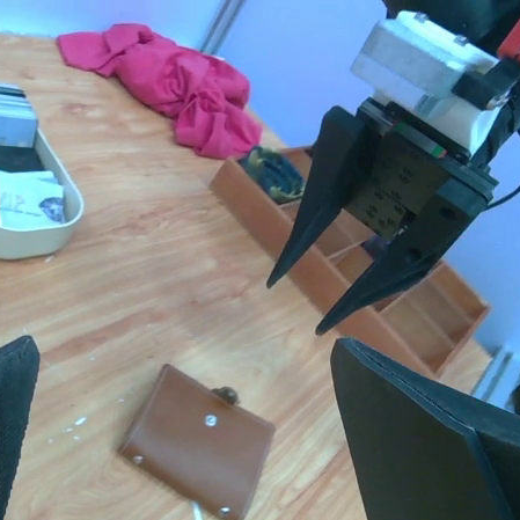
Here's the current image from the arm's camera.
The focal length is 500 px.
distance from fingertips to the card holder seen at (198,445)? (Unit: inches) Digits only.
9.4
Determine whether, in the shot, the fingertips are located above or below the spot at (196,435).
above
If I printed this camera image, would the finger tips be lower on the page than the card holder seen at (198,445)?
no
